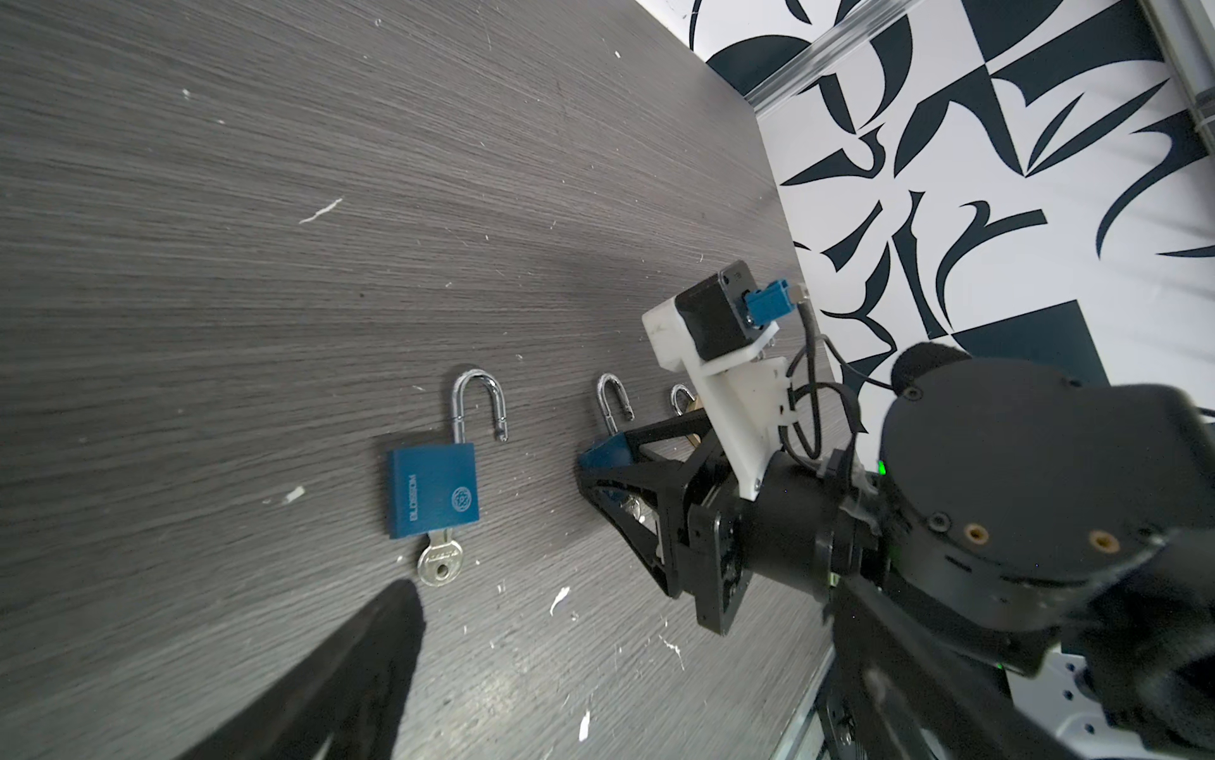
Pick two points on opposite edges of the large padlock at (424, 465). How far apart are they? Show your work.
Real size: about 3.9 cm
Edges: (390, 453), (476, 485)
Apparent size = sqrt((476 - 390)^2 + (485 - 453)^2) = 92 px
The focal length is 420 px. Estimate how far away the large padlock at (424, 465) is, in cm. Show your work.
Distance = focal length * real size / apparent size = 420 * 3.9 / 92 = 17.8 cm
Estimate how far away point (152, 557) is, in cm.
13.3
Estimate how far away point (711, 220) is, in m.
0.504
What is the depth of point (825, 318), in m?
0.748
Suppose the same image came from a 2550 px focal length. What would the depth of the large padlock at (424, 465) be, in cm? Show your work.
Distance = focal length * real size / apparent size = 2550 * 3.9 / 92 = 108.1 cm
